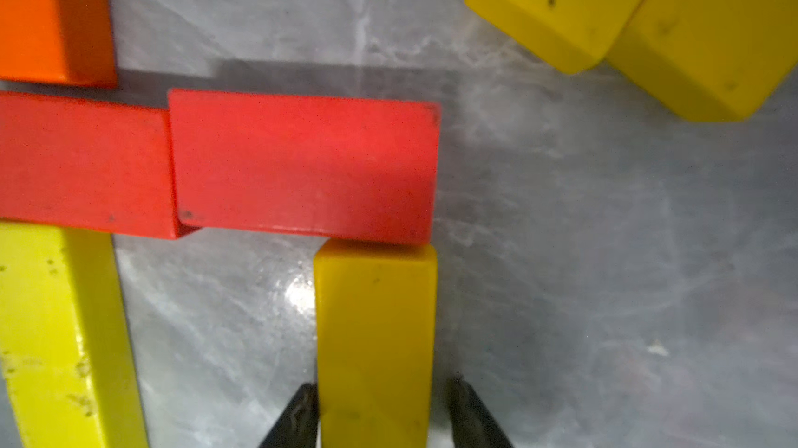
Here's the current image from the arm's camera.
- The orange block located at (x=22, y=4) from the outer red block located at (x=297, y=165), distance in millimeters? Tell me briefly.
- Looks like 67 millimetres.
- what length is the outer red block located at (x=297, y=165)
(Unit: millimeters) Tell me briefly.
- Best guess, 59 millimetres.
